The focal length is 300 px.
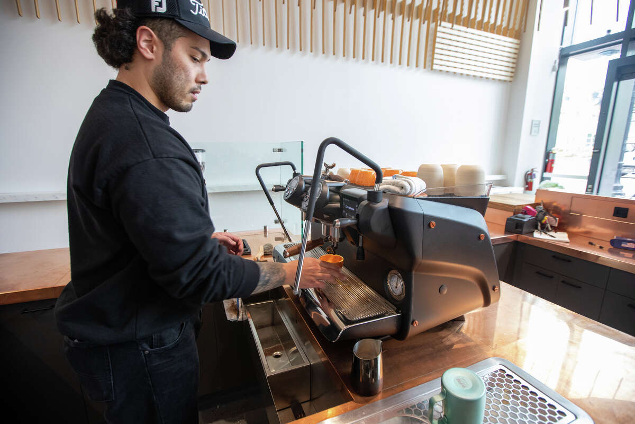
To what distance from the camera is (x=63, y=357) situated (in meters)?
1.46

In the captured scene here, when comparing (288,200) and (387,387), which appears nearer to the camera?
(387,387)

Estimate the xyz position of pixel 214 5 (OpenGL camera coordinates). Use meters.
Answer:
(-0.74, 1.48, -2.15)

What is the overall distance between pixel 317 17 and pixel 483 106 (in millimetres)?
2142

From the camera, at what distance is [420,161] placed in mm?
3191

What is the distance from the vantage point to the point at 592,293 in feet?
6.35

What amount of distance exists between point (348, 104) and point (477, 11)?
1.77 metres

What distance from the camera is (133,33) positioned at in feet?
2.44

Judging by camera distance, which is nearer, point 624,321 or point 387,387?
point 387,387

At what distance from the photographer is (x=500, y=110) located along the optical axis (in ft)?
11.5

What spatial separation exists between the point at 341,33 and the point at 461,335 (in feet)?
8.32

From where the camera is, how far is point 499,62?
3324mm

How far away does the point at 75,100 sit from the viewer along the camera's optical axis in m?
1.97

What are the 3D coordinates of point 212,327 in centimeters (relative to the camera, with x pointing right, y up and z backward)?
(-60, -66, -172)

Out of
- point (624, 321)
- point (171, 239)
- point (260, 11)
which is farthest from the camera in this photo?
point (260, 11)

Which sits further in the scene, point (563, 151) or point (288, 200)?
point (563, 151)

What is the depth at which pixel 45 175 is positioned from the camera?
77.0 inches

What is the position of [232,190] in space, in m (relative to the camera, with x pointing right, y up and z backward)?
(-0.66, 0.16, -2.30)

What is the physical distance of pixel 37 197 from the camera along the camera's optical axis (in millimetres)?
1909

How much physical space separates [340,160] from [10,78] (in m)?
2.28

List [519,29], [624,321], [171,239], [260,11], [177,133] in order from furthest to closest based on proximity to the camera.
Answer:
1. [519,29]
2. [260,11]
3. [624,321]
4. [177,133]
5. [171,239]

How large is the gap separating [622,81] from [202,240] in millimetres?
4340

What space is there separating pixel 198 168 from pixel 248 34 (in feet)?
6.65
